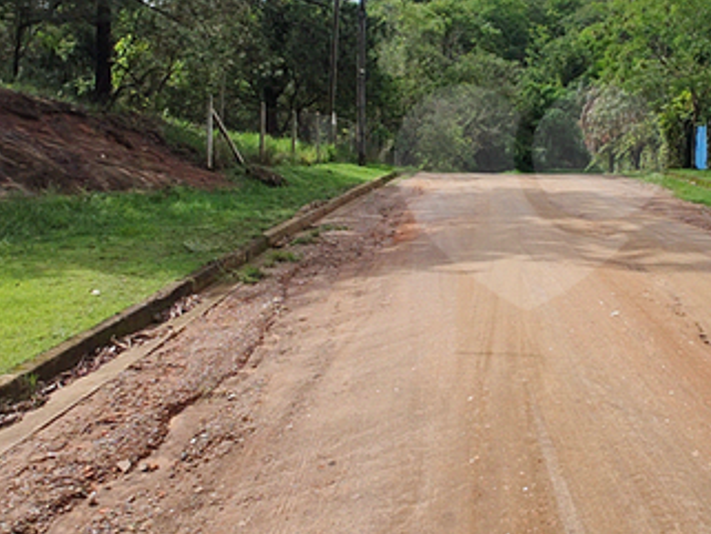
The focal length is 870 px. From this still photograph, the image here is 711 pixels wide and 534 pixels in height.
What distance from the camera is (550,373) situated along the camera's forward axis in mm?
5118

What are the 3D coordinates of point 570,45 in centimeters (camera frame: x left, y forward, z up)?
(-1275, 4913, 1312)

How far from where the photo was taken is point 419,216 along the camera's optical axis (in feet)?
48.1

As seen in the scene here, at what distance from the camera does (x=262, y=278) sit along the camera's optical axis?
916 cm

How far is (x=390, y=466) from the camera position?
402cm

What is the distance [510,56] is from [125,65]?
42.0 m

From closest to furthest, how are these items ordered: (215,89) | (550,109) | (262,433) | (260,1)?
(262,433), (215,89), (260,1), (550,109)

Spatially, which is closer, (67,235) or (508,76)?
(67,235)

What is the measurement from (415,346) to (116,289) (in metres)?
3.11

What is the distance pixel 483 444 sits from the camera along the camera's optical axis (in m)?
4.13

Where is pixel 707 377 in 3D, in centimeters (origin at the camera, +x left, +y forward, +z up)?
(-211, 494, -67)

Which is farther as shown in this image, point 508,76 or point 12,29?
point 508,76

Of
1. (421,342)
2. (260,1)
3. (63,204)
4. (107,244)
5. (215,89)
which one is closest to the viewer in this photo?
(421,342)

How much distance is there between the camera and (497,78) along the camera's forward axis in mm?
48664

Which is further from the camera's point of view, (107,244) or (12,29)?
(12,29)

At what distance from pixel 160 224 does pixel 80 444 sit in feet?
23.5

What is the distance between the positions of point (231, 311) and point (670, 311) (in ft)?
12.0

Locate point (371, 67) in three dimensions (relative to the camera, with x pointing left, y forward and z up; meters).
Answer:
(-0.83, 37.52, 8.65)

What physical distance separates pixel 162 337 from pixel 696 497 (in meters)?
4.41

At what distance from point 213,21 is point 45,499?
617 inches

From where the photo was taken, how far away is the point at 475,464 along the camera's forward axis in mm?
3922

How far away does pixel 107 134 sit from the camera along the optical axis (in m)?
16.8

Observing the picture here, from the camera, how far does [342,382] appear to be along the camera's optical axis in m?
5.37
